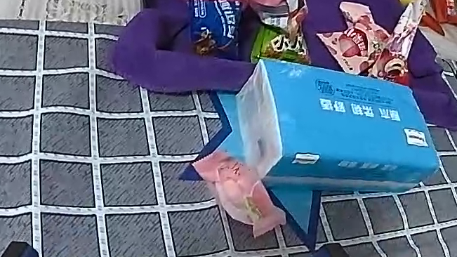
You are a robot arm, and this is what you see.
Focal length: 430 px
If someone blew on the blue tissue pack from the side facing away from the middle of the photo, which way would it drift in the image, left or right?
left
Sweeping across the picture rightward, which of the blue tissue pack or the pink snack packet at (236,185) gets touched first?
the pink snack packet
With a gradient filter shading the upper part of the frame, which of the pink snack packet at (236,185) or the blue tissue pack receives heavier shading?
the blue tissue pack
